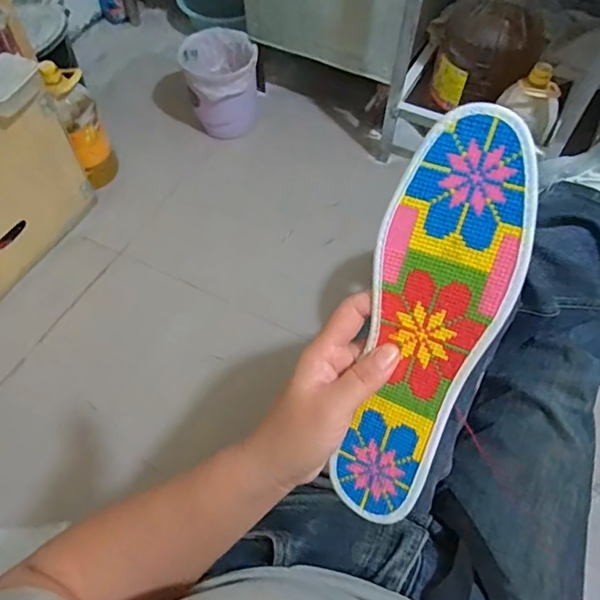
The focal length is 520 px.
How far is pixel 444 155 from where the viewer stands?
11.08 inches

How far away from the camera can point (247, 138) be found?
1.552m

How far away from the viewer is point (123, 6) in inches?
73.42

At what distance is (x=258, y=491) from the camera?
0.316m

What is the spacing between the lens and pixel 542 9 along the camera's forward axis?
154.4 cm

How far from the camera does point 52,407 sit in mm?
1160

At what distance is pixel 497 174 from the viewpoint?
274 mm

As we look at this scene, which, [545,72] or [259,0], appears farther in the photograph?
[259,0]

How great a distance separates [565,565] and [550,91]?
3.573 feet

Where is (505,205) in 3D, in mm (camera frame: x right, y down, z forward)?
(109, -50, 275)

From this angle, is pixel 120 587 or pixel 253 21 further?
pixel 253 21

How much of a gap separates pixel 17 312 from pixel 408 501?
1.209m

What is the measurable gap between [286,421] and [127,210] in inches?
48.30

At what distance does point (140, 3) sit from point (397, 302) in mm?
2057

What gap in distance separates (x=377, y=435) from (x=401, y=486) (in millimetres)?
34

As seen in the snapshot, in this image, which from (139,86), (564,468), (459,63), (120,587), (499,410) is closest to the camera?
(120,587)

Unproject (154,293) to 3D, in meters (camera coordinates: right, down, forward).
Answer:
(-0.353, -0.017, 1.264)

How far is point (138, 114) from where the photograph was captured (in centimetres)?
161.9

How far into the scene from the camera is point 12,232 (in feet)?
4.045

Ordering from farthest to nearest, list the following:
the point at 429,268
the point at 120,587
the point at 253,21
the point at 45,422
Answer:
1. the point at 253,21
2. the point at 45,422
3. the point at 120,587
4. the point at 429,268

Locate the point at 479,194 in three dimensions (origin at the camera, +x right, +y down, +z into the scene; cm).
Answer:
(9.6, -5.6, 27.9)

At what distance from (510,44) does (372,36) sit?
35.1cm

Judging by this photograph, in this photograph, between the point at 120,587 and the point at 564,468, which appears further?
the point at 564,468
